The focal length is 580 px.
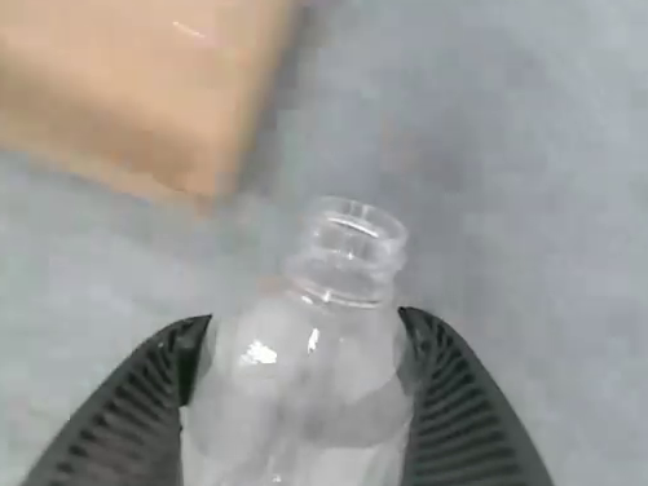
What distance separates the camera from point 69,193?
0.217 metres

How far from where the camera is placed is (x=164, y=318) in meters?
0.219

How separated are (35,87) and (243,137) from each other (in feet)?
0.258

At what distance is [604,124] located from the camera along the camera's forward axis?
268mm

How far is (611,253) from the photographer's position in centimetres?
26.1

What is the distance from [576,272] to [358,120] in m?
0.116

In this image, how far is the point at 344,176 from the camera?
0.784ft

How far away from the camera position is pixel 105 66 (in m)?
0.224

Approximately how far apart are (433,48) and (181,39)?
0.107 metres

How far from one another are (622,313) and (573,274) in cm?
2.9

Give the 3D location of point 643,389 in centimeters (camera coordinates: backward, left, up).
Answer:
(-25.7, -14.0, -6.5)

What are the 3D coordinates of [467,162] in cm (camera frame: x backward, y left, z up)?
(-25.1, -6.2, 3.5)

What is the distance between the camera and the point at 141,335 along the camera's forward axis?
217 millimetres

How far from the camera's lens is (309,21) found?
0.243 m

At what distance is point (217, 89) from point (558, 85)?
0.153m

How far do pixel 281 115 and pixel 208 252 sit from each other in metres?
0.063

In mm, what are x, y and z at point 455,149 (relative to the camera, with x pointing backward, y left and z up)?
(-250, -57, 40)

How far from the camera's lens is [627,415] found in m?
0.254
